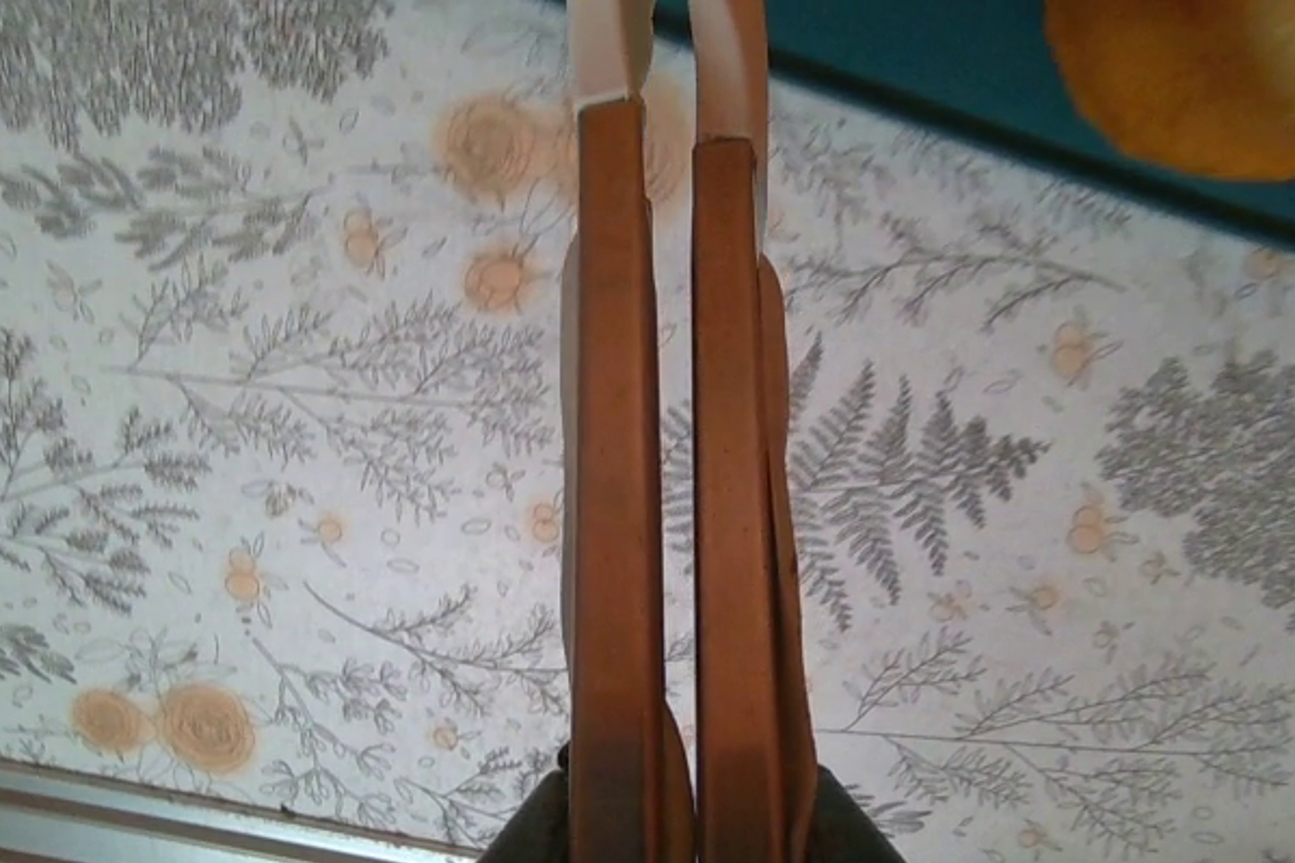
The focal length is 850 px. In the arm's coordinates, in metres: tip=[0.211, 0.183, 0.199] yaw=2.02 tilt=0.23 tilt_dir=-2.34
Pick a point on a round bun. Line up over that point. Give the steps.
Round bun: pixel (1216, 87)
Going straight down, the gripper lands at: (684, 809)
Offset right in the picture: about 0.111 m
Offset up in the picture: about 0.101 m
Picture right, in the arm's axes = (cos(yaw), sin(yaw)) = (cos(2.02), sin(2.02)) = (-0.434, 0.901)
Picture up, in the arm's axes = (-sin(yaw), cos(yaw)) = (-0.901, -0.434)
Move = offset right * picture right + offset up * picture up = 0.111 * (-0.434, 0.901) + 0.101 * (-0.901, -0.434) = (-0.139, 0.056) m
New position = tip + move = (0.211, 0.183) + (-0.139, 0.056) = (0.072, 0.239) m
Distance to move = sqrt((-0.139)^2 + 0.056^2) = 0.150 m
Lined up before the move (within 0.02 m)? 0.150 >= 0.02, so no
